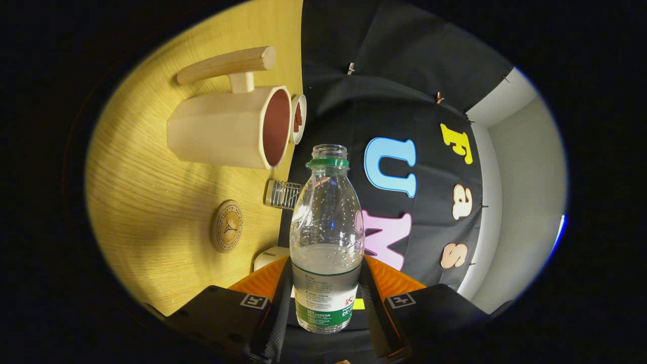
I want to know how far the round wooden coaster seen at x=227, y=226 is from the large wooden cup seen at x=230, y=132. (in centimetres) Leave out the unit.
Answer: 18.9
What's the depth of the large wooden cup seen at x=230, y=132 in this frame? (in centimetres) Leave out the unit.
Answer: 9.3
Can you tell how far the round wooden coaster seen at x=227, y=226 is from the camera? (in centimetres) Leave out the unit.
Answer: 21.8
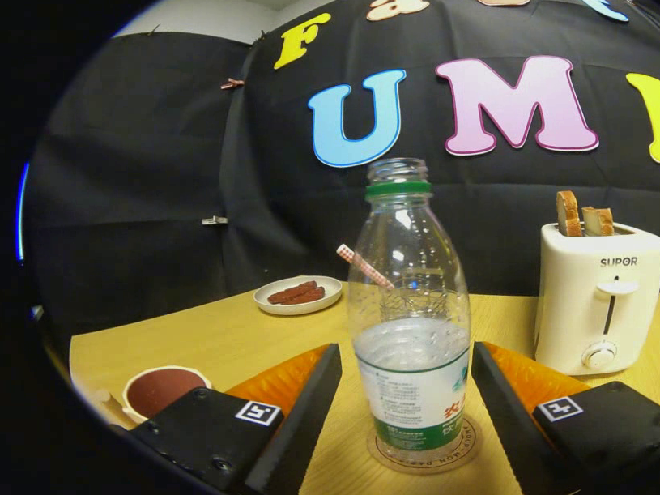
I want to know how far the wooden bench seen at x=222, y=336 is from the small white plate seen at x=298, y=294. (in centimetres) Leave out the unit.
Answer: 19.3
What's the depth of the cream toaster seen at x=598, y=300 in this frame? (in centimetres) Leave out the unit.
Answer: 12.9
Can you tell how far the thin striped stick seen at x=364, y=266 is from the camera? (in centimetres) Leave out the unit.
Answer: 12.0
